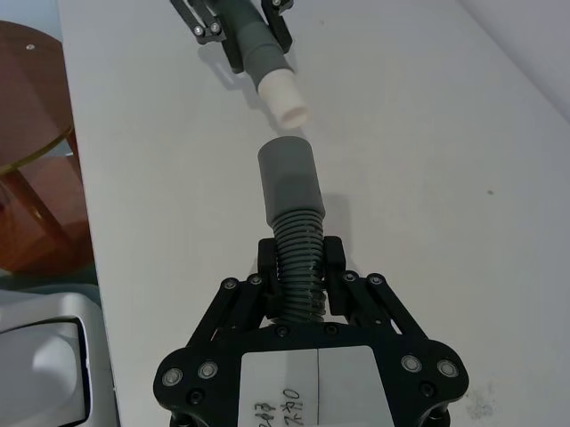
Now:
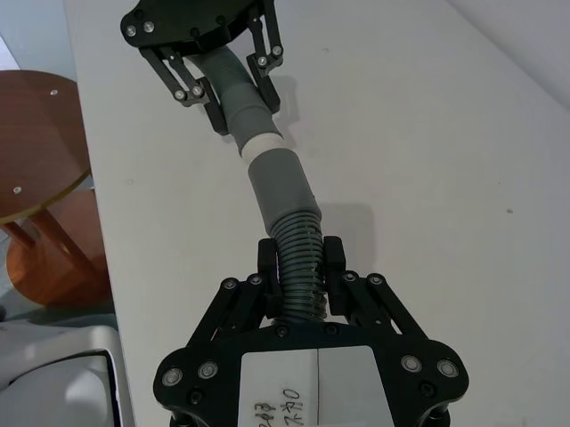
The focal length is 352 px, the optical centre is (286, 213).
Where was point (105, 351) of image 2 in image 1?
[76, 319]
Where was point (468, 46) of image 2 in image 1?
[462, 32]
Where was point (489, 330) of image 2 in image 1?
[461, 300]
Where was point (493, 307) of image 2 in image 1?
[466, 279]
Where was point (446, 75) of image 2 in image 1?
[438, 57]
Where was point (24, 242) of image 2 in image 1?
out of view
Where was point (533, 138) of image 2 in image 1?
[516, 125]
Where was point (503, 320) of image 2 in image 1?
[474, 292]
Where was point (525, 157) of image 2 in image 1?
[507, 143]
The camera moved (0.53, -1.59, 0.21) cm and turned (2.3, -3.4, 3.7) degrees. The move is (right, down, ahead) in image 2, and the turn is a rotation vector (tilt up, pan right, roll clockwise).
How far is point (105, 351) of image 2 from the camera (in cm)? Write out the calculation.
Same point in image 1: (76, 319)
Lens distortion: small
With the camera's turn undone = (76, 319) rotated by (-2.3, 3.4, -3.7) degrees = (108, 343)
Parallax in y = 343 − 351 = -8 px, too small to triangulate
Depth ≈ 66.6 cm
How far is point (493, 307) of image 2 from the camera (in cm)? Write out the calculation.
Same point in image 1: (466, 279)
Lens distortion: small
With the camera's turn undone = (466, 279) rotated by (-2.3, 3.4, -3.7) degrees = (499, 283)
Parallax in y = 283 − 307 = -24 px
Pixels from centre = 283 − 213 = 70 px
Depth = (focal length × move down − pixels from centre × move ahead) / parallax = (352 × (-1.59) − 70 × 0.21) / (-24) = (-559.68 − 14.7) / (-24) = -574.38 / (-24) = 23.9 cm
